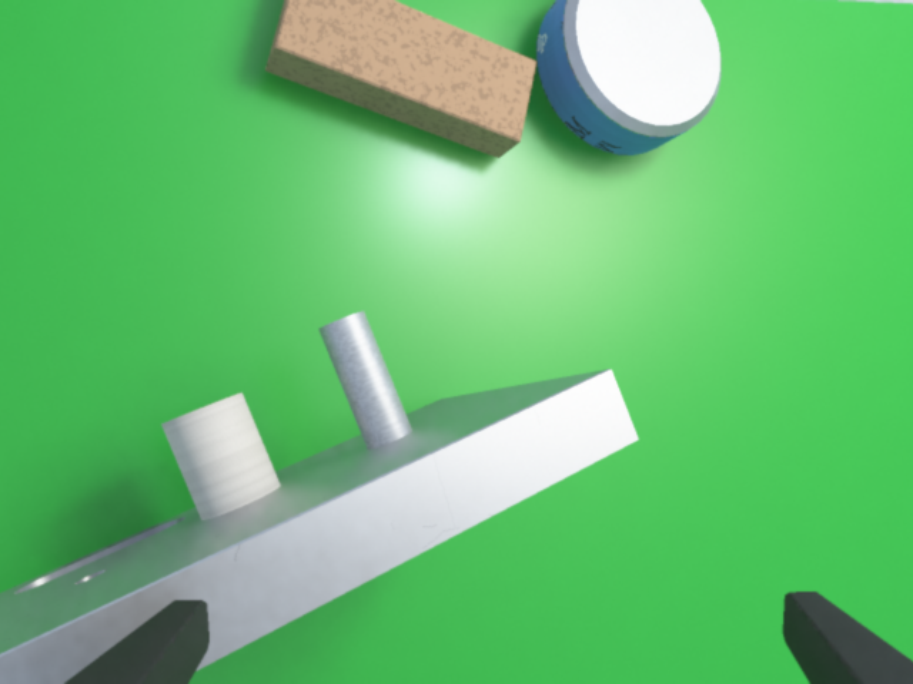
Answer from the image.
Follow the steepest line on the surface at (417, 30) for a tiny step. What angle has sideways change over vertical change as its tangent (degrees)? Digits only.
90
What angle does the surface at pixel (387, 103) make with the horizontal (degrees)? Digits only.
90
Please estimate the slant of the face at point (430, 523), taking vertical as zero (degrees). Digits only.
90
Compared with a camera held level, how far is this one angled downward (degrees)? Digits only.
67
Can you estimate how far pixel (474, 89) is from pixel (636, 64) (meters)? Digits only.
0.077
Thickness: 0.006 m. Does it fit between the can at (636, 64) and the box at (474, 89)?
yes
